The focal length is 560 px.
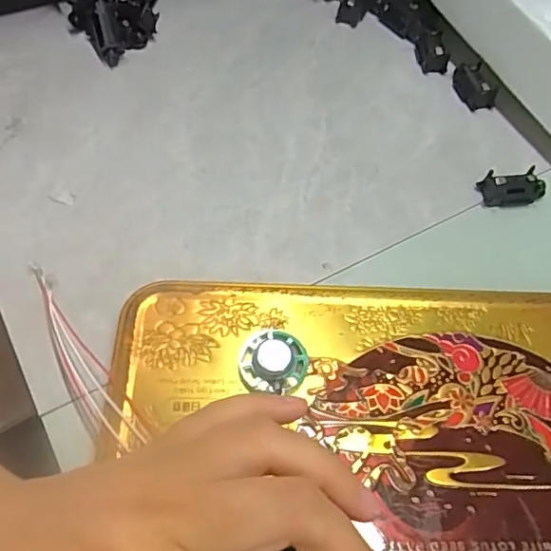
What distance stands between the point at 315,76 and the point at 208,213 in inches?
4.87

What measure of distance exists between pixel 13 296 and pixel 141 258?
5.9 cm

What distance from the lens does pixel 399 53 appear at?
360 mm

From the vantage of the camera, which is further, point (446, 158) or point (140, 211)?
point (446, 158)

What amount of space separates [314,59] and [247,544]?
0.296m

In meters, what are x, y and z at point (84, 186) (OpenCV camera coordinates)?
(-0.099, -0.046, 0.289)

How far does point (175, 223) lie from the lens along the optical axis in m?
0.280

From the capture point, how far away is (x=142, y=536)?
0.140m

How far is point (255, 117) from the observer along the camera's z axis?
0.324 meters

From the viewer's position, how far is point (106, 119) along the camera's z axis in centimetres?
32.1

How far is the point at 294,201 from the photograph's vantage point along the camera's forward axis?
292 millimetres

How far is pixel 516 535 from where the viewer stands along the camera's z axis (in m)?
0.198

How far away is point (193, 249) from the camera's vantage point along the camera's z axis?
10.73 inches

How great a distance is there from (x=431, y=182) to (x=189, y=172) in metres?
0.131

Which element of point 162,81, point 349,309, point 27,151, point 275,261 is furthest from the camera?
point 162,81

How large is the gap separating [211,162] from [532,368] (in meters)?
0.187

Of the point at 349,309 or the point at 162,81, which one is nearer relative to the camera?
the point at 349,309

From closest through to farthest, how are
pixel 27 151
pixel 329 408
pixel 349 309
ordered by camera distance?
1. pixel 329 408
2. pixel 349 309
3. pixel 27 151

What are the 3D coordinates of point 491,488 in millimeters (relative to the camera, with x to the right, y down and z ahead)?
(80, 79, 206)

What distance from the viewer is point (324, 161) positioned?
0.308 metres

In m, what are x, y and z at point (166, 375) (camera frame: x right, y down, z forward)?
(-0.044, 0.040, 0.223)

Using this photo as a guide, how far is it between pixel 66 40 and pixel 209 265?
19.4cm

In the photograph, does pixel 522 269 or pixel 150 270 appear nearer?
pixel 150 270
